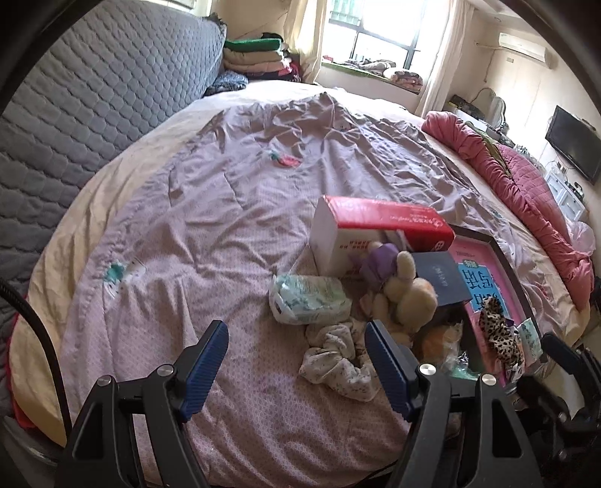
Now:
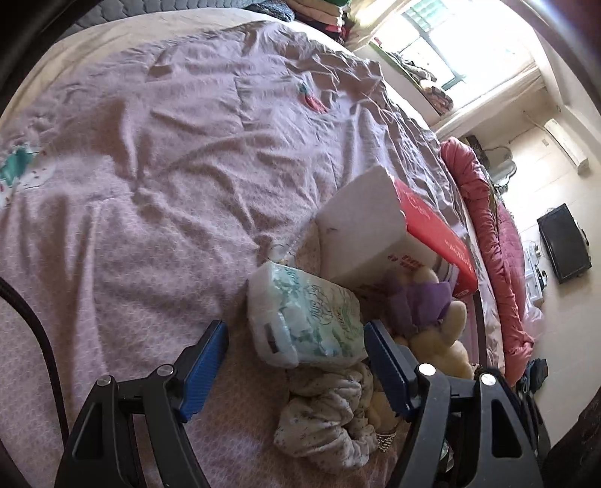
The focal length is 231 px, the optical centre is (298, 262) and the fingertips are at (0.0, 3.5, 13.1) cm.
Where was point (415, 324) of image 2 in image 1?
[380, 280]
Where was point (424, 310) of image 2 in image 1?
[380, 268]
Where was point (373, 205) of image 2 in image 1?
[324, 223]
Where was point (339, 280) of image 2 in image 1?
[327, 274]
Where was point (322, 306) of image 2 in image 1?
[310, 289]
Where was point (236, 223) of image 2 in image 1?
[256, 265]
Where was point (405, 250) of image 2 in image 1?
[347, 238]
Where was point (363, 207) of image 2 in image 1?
[321, 226]
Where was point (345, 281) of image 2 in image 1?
[332, 273]
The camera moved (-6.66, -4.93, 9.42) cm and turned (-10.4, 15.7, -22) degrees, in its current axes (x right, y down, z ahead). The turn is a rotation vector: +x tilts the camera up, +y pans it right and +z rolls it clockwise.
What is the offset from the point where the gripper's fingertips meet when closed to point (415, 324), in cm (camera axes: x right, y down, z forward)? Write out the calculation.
Match in image 1: (380, 280)
Lens distortion: too large to triangulate
Depth ~ 14.3 cm
Right of the camera ~ 8.2 cm
Down from the camera ~ 4.4 cm
From the fingertips = (right, down, depth) - fingertips = (8.2, 4.4, 14.3) - (0.0, 3.5, 13.1) = (8.2, 0.9, 1.2) cm
Between the fingers? no
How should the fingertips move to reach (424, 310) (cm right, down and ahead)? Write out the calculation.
Match in image 1: (380, 268)
Lens distortion: too large to triangulate
Depth ~ 13.9 cm
Right of the camera ~ 8.6 cm
Down from the camera ~ 3.3 cm
From the fingertips = (right, down, depth) - fingertips = (8.6, 3.3, 13.9) - (0.0, 3.5, 13.1) = (8.6, -0.2, 0.8) cm
Between the fingers? no
